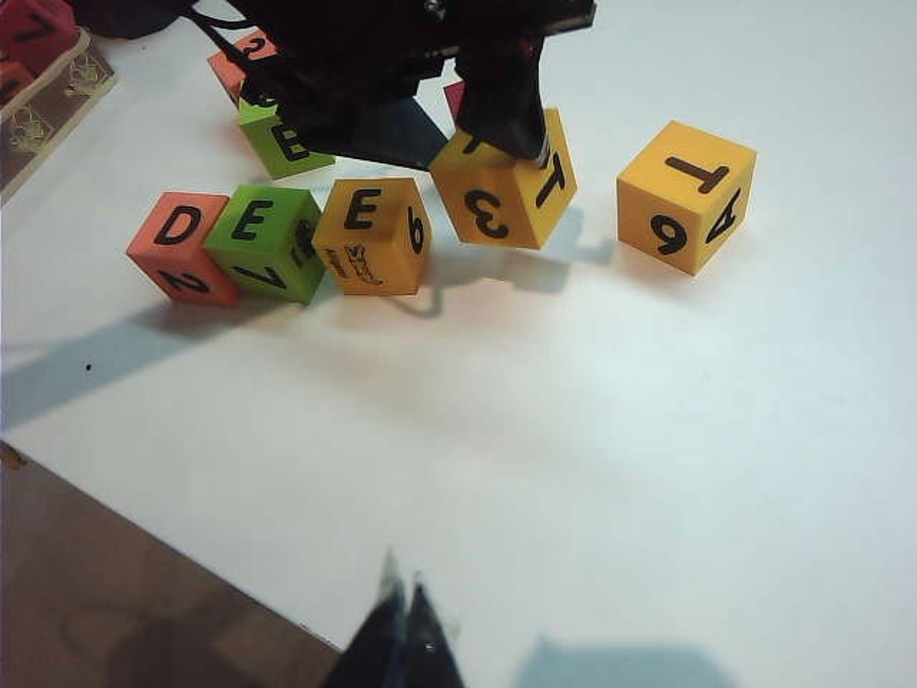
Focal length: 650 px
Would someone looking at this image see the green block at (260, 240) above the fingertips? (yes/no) Yes
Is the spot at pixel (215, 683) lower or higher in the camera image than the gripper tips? Lower
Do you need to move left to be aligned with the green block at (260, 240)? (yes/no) Yes
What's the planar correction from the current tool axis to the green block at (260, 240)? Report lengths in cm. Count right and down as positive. -12, 7
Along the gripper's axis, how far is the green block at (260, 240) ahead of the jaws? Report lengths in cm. 29
